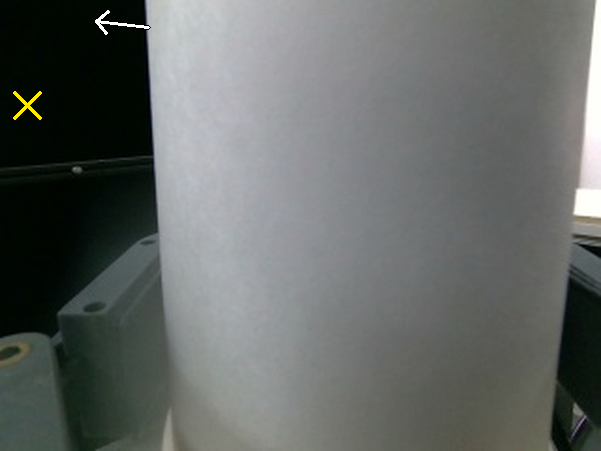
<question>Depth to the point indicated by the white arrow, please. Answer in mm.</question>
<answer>1034 mm</answer>
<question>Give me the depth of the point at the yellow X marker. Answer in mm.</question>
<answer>984 mm</answer>
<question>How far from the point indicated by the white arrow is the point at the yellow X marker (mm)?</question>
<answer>272 mm</answer>
